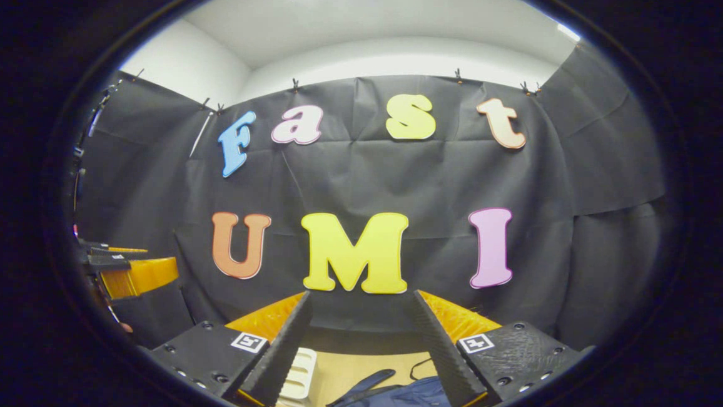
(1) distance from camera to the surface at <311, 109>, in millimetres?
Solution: About 823 millimetres.
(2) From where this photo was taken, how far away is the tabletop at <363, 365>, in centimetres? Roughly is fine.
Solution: About 56 centimetres.
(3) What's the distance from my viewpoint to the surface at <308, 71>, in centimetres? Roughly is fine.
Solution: About 108 centimetres.
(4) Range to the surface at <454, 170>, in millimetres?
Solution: About 668 millimetres.
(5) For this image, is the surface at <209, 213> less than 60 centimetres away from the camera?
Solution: No.
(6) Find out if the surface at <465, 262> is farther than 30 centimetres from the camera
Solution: Yes.
